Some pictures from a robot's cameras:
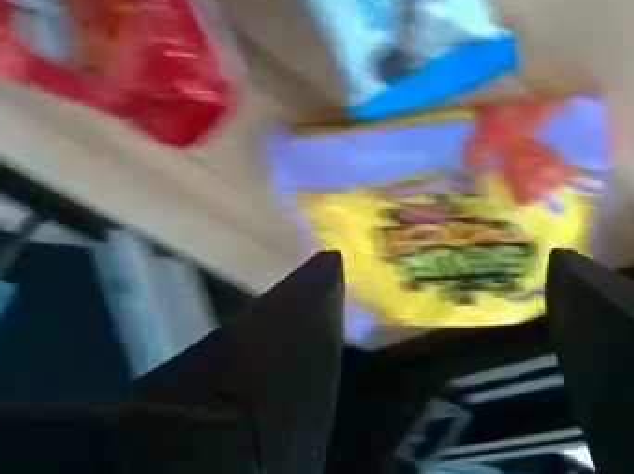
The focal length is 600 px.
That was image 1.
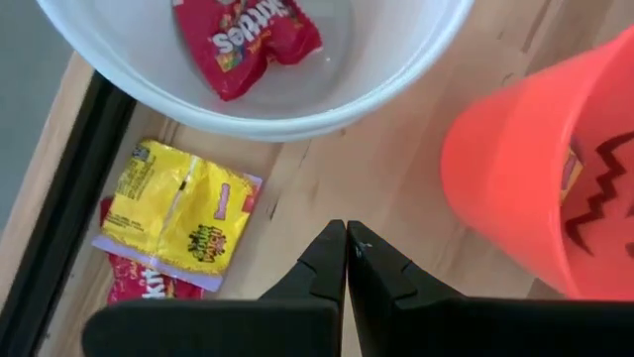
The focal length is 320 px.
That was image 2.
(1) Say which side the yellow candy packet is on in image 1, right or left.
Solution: Right.
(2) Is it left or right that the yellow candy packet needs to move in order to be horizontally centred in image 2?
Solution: Right.
